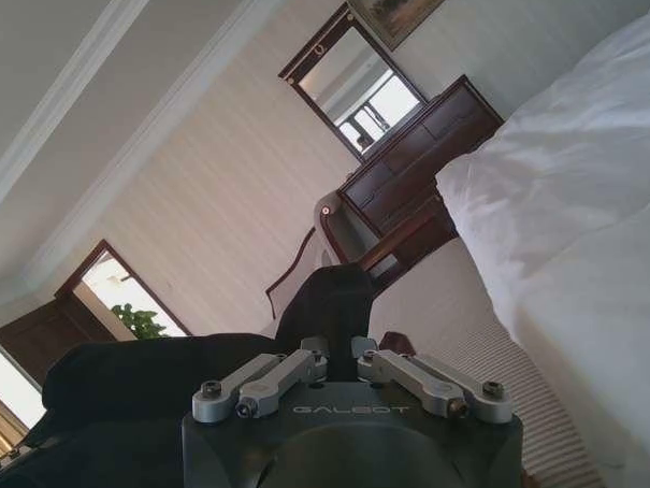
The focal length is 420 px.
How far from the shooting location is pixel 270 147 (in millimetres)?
3550

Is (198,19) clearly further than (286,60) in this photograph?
No

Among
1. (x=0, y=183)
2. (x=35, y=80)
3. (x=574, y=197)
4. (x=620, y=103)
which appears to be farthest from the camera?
(x=0, y=183)

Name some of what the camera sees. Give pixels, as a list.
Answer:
- shirt (332, 300)

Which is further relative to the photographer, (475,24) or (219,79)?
(219,79)

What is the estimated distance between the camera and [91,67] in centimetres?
263.6

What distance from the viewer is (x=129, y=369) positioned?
0.317 meters

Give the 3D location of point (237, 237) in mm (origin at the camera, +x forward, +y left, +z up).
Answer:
(3767, 782, 61)

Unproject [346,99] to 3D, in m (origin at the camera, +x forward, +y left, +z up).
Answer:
(3.340, -0.168, 1.141)

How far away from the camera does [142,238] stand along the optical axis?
3.926m

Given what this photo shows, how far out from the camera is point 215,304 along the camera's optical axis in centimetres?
394.3

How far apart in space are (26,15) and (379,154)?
7.117 feet

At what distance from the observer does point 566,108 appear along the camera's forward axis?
89.3 cm

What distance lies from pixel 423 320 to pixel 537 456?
0.576 m

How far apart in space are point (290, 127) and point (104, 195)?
189.0cm

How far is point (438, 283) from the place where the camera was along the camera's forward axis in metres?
1.187

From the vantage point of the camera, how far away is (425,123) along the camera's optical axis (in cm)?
285.0

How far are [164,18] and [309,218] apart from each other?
5.905 ft
